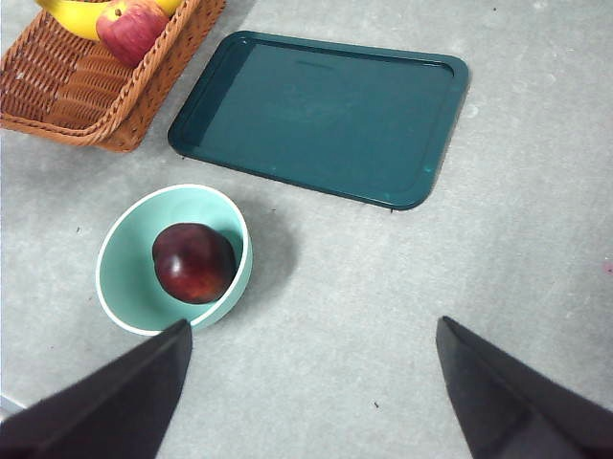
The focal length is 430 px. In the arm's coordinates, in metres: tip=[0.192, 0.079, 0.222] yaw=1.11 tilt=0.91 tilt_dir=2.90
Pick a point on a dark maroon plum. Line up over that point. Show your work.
Dark maroon plum: at (194, 262)
Where the gripper would land: (392, 412)
Offset right in the picture ≈ -0.128 m
Offset up in the picture ≈ 0.096 m
Picture right, in the arm's axes = (cos(yaw), sin(yaw)) = (cos(1.11), sin(1.11)) = (0.445, 0.896)
Picture up, in the arm's axes = (-sin(yaw), cos(yaw)) = (-0.896, 0.445)
Move = offset right · picture right + offset up · picture up = -0.128 · (0.445, 0.896) + 0.096 · (-0.896, 0.445) = (-0.143, -0.072) m
New position = tip + move = (0.192, 0.079) + (-0.143, -0.072) = (0.049, 0.007) m
Distance to move = √((-0.143)² + (-0.072)²) = 0.160 m
Lined up before the move (within 0.02 m)? 0.160 ≥ 0.02, so no
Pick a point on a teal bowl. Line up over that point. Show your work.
Teal bowl: at (132, 298)
Where the gripper would land: (392, 412)
Offset right in the picture ≈ -0.194 m
Offset up in the picture ≈ 0.082 m
Picture right, in the arm's axes = (cos(yaw), sin(yaw)) = (cos(1.11), sin(1.11)) = (0.445, 0.896)
Picture up, in the arm's axes = (-sin(yaw), cos(yaw)) = (-0.896, 0.445)
Move = offset right · picture right + offset up · picture up = -0.194 · (0.445, 0.896) + 0.082 · (-0.896, 0.445) = (-0.160, -0.137) m
New position = tip + move = (0.192, 0.079) + (-0.160, -0.137) = (0.032, -0.058) m
Distance to move = √((-0.160)² + (-0.137)²) = 0.211 m
Lined up before the move (within 0.02 m)? 0.211 ≥ 0.02, so no
